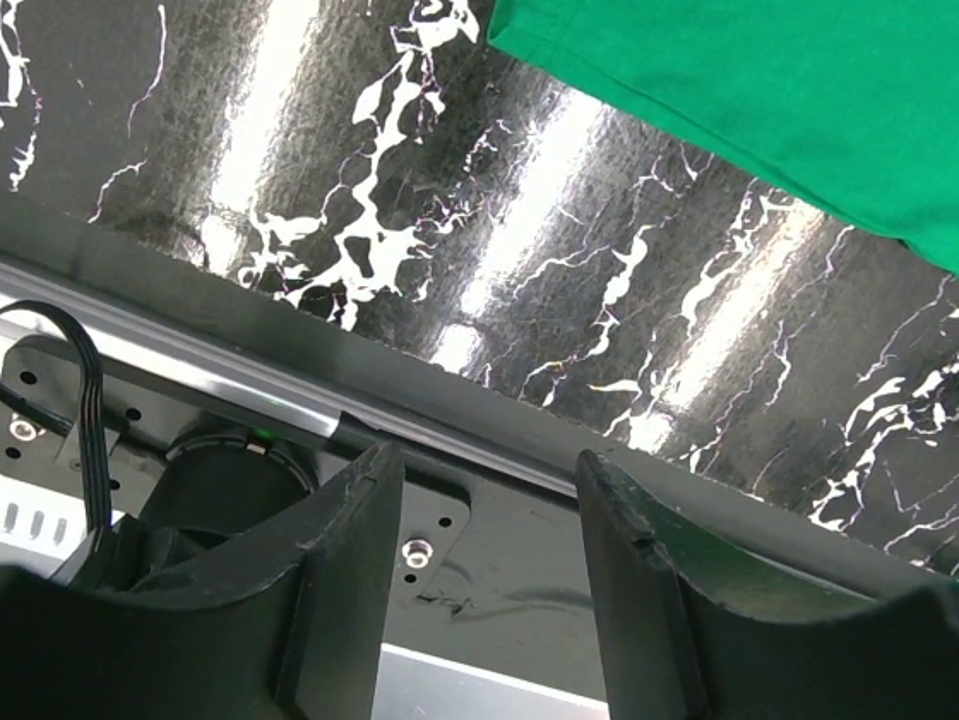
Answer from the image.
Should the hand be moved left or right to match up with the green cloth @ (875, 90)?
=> Right.
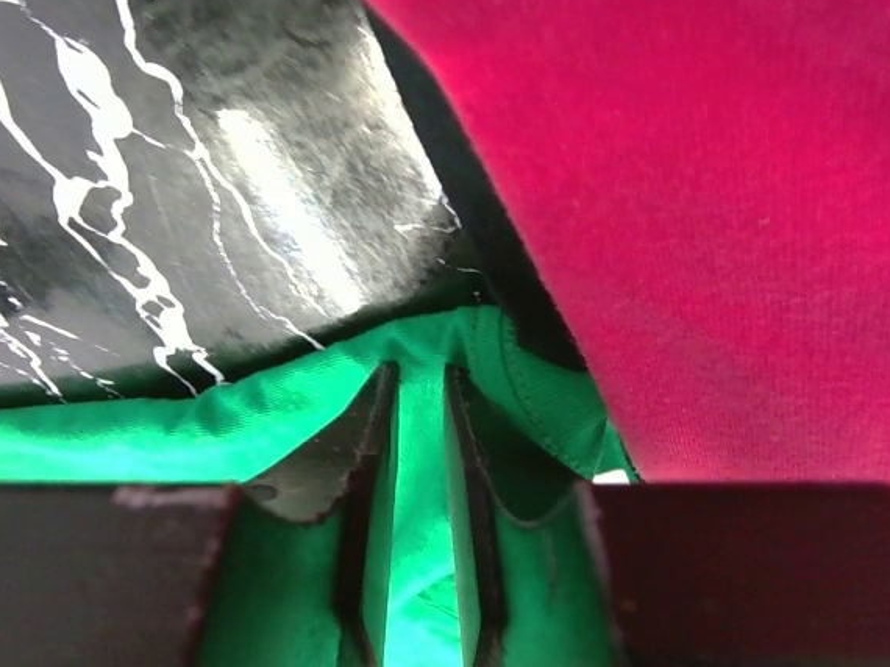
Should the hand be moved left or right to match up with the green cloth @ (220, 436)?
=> Left.
